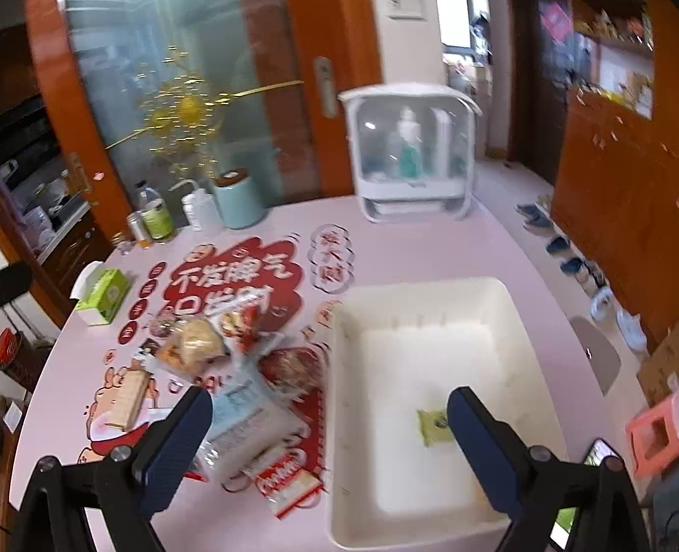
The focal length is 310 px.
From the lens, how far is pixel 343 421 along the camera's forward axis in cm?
33.0

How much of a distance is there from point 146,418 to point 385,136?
67.7 cm

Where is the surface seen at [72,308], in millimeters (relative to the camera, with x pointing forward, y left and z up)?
(1111, 1375, -131)

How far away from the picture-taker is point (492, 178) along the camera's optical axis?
2431mm

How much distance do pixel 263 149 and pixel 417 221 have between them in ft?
1.460

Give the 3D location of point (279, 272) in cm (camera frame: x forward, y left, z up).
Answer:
(59.6, 11.9, 0.9)

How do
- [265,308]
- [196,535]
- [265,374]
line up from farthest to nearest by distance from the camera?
1. [265,308]
2. [265,374]
3. [196,535]

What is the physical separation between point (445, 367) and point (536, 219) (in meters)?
2.006

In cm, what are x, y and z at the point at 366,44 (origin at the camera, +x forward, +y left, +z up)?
(54.6, -6.5, 53.2)

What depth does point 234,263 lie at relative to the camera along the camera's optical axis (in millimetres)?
640

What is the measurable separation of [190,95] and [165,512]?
34.09 inches

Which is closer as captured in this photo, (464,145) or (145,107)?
(464,145)

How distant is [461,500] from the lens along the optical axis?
25.6cm

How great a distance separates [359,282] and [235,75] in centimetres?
59.3

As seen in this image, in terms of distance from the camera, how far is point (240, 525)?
25.6 centimetres

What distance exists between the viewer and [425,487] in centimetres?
27.7

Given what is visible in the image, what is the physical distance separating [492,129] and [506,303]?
3.158 metres

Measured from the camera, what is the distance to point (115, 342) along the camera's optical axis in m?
0.504

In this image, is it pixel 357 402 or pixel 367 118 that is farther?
pixel 367 118

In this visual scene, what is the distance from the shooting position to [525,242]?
1717mm

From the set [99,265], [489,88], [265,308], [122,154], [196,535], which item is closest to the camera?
[196,535]

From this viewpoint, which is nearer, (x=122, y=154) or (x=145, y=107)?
(x=145, y=107)

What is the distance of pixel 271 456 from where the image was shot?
1.034 ft
